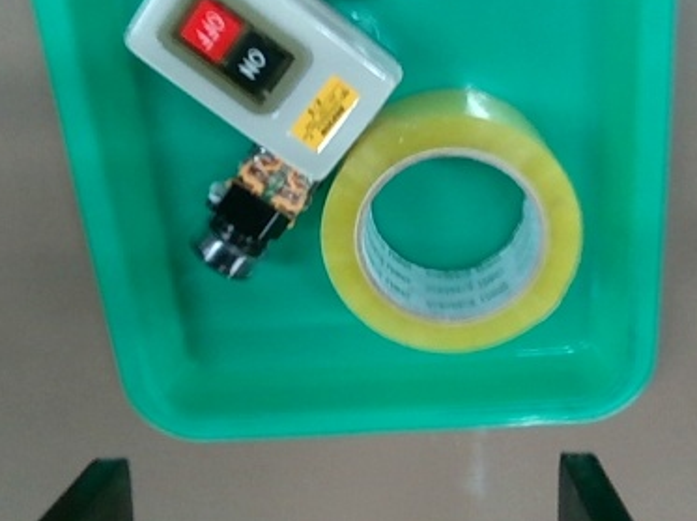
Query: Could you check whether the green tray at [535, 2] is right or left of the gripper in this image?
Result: Right.
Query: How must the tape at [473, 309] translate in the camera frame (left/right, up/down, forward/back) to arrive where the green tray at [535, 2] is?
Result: 2.6 centimeters right, 13.7 centimeters up, 1.1 centimeters back.
